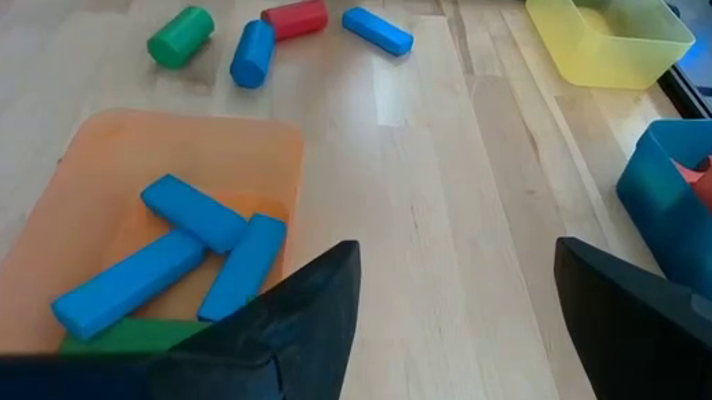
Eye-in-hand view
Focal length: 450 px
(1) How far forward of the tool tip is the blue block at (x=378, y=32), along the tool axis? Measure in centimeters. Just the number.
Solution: 38.4
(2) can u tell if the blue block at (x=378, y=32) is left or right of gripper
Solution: left
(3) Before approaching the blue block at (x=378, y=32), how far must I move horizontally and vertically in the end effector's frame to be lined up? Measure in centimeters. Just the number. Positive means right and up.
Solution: (-4.1, 4.4)
